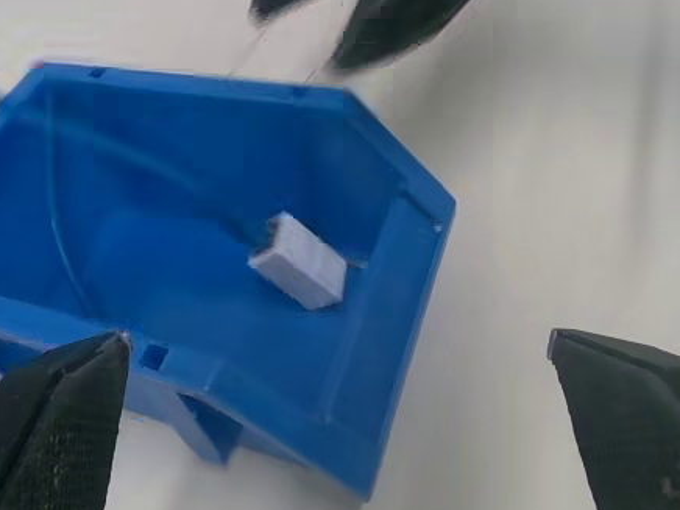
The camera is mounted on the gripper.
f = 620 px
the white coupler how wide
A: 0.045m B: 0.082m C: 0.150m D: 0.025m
D
